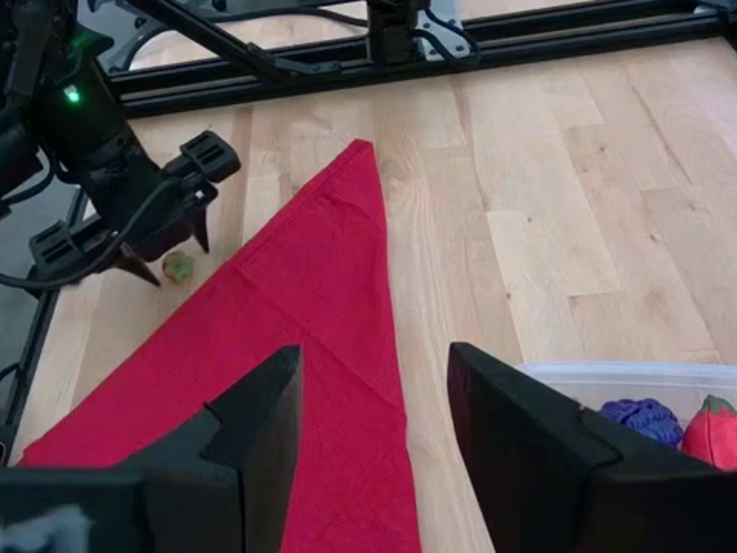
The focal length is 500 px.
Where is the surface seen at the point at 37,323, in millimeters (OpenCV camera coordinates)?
(-315, 45, 443)

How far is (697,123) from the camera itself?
0.52m

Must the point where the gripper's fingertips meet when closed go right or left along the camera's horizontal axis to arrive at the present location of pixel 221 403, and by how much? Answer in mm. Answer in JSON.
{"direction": "left", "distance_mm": 23}

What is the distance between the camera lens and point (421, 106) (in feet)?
1.85

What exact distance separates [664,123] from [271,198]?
0.40m

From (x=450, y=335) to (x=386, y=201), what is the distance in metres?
0.15

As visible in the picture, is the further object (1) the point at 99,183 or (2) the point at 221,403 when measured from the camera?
(1) the point at 99,183

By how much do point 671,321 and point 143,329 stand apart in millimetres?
440

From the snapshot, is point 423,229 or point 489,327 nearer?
point 489,327

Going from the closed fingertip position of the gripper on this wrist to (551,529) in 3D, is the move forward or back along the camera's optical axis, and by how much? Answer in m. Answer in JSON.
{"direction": "back", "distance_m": 0.043}

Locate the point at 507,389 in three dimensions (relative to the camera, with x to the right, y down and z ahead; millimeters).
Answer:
(22, 18, 82)

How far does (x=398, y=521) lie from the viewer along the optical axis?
1.101 ft

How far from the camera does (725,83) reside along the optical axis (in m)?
0.54

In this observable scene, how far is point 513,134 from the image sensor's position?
20.84 inches

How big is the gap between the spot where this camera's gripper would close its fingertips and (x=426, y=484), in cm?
27.5

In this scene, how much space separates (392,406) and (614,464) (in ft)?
1.07

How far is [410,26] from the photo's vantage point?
553mm

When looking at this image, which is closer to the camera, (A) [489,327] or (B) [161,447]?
(B) [161,447]

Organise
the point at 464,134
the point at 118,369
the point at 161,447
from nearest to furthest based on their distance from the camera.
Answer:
the point at 161,447
the point at 118,369
the point at 464,134

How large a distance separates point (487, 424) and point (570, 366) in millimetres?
279

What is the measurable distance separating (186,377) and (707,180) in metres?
0.50

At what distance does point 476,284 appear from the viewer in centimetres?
43.5

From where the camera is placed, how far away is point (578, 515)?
0.201ft

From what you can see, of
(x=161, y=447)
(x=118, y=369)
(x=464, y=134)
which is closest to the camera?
(x=161, y=447)

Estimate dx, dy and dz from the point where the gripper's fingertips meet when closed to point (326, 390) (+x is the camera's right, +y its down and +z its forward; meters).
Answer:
(-0.035, 0.070, 0.277)

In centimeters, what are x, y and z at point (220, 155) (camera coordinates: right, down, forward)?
(-12.5, -10.1, 40.5)

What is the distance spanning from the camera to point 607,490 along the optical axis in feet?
0.18
